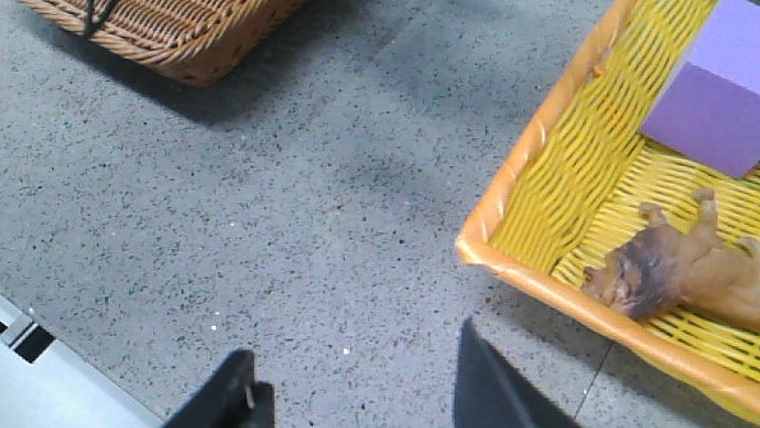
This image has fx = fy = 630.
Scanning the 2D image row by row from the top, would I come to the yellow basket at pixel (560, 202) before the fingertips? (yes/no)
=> Yes.
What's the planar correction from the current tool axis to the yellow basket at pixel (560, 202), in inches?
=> Right by 4.1 inches, down by 1.3 inches.
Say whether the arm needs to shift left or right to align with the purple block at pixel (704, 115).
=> Right.
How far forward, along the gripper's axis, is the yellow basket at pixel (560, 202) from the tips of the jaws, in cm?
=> 20.5 centimeters.
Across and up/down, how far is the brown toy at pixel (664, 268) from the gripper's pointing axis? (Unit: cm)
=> Right by 14.0 centimeters, down by 5.1 centimeters.
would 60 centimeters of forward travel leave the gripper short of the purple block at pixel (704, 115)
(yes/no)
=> No.
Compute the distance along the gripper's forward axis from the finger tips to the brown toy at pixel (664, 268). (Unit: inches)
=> 6.5 inches.
